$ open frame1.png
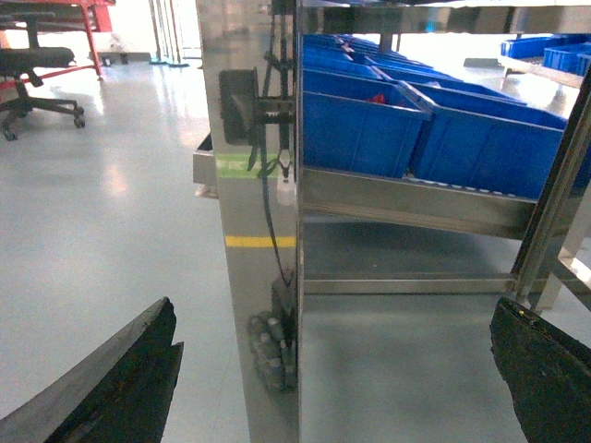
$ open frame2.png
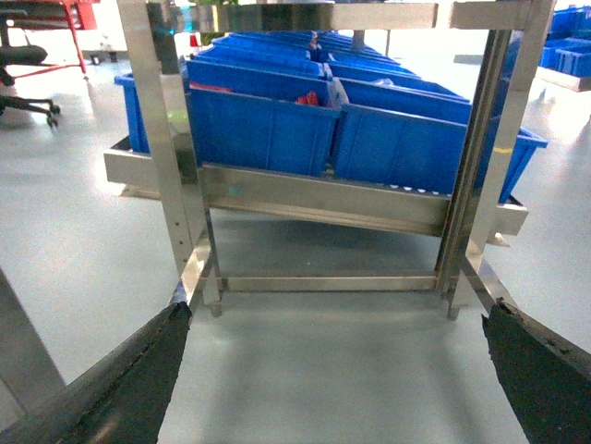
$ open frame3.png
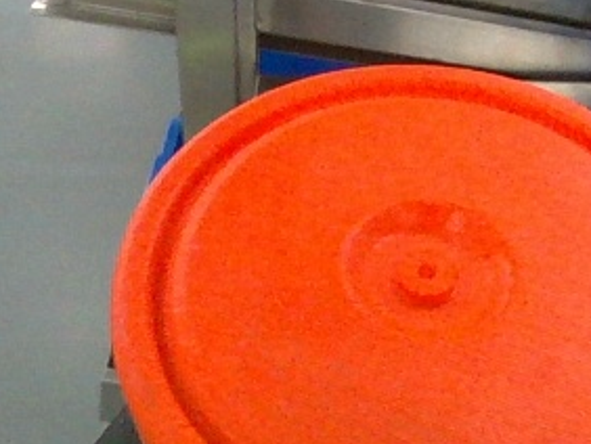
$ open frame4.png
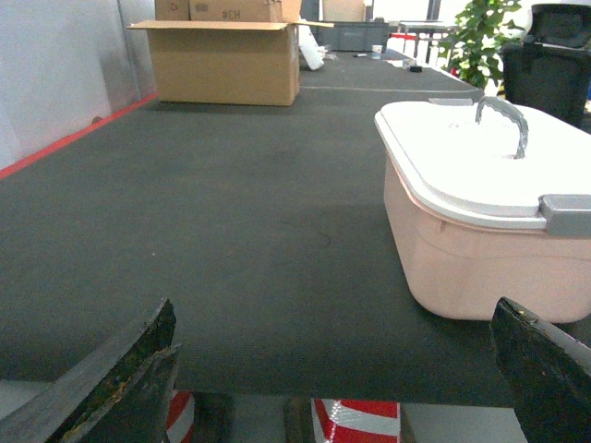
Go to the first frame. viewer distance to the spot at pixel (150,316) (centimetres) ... 8.7
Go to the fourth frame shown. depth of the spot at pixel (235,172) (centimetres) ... 75.0
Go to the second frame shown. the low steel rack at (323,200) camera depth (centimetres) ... 85.2
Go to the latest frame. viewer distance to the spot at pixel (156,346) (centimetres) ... 9.0
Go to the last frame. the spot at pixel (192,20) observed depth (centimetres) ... 114.8
